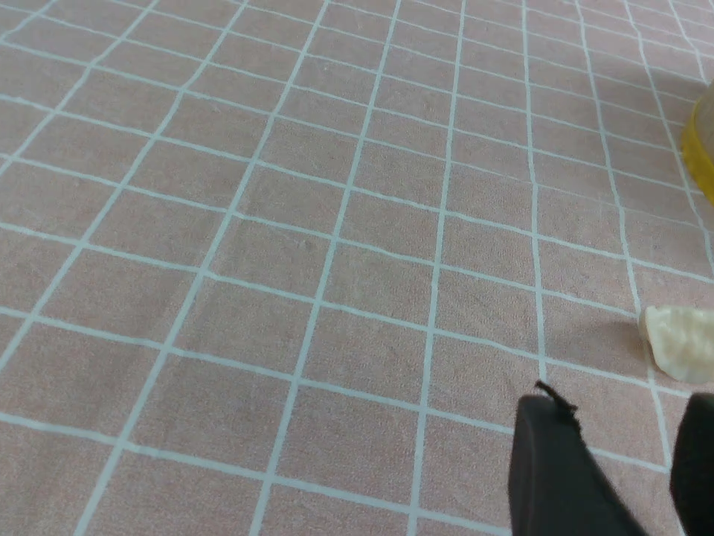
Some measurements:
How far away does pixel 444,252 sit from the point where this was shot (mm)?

About 322 mm.

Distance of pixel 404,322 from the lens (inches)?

I'd say 11.1 in.

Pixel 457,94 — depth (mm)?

It's about 446 mm away.

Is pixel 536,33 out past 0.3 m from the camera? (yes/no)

yes

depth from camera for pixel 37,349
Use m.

It's roughly 0.230 m from the lens.

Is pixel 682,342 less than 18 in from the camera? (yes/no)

yes

